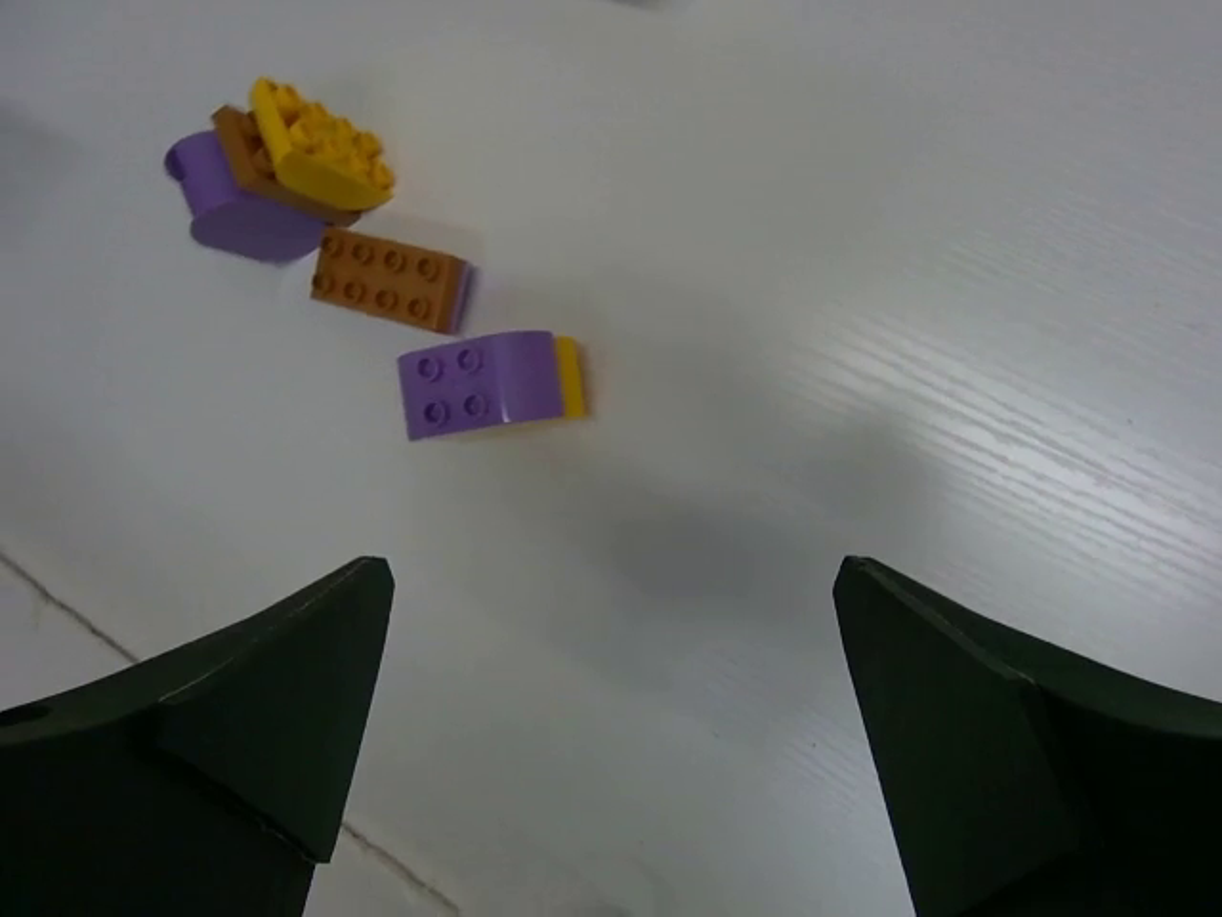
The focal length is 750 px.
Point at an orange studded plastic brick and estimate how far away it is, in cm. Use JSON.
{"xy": [384, 277], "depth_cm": 30.1}
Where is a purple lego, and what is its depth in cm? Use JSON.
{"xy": [235, 220], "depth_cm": 29.9}
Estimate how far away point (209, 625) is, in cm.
37.3
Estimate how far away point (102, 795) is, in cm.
6.6
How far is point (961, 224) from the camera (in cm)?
25.9
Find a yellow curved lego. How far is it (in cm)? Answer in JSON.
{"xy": [329, 161], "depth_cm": 29.1}
